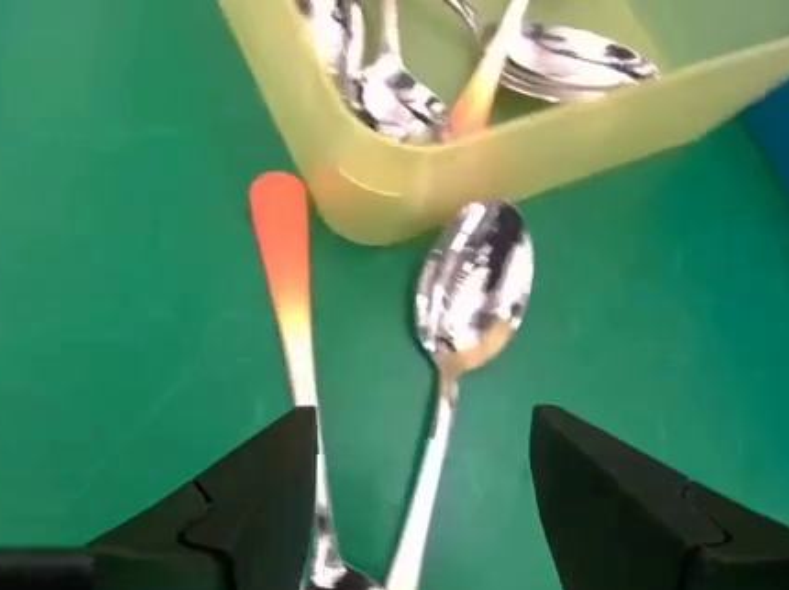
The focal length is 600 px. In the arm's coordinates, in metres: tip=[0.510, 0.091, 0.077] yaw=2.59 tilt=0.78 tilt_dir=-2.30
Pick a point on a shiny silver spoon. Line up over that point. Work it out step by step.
Shiny silver spoon: at (477, 266)
Where the gripper would land: (357, 490)
Offset right in the picture ≈ 0.032 m
Offset up in the picture ≈ 0.063 m
Picture right, in the arm's axes = (cos(yaw), sin(yaw)) = (cos(2.59), sin(2.59)) = (-0.852, 0.524)
Picture up, in the arm's axes = (-sin(yaw), cos(yaw)) = (-0.524, -0.852)
Move = offset right × picture right + offset up × picture up = 0.032 × (-0.852, 0.524) + 0.063 × (-0.524, -0.852) = (-0.060, -0.037) m
Goal = tip + move = (0.510, 0.091) + (-0.060, -0.037) = (0.450, 0.054) m
Distance to move = √((-0.060)² + (-0.037)²) = 0.070 m
Already lined up (within 0.02 m)? 0.070 ≥ 0.02, so no
